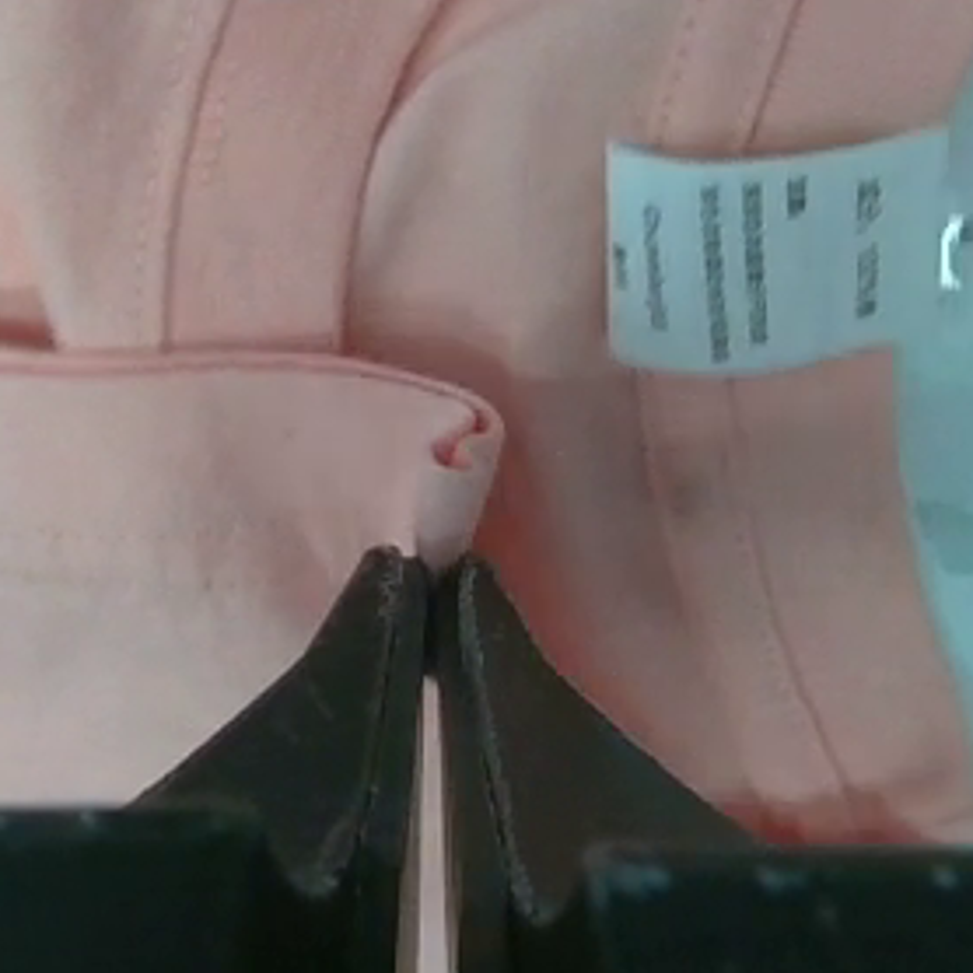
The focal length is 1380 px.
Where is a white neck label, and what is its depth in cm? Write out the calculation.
Location: (775, 246)
Edges: (610, 262), (938, 247)
Apparent span = √((938 − 610)² + (262 − 247)²) = 328 px
Real span ≈ 3.4 cm
Distance = focal length × real span ÷ apparent span = 1380 × 3.4 ÷ 328 = 14.3 cm
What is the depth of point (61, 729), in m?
0.190
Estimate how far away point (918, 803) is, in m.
0.170
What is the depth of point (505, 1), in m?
0.142
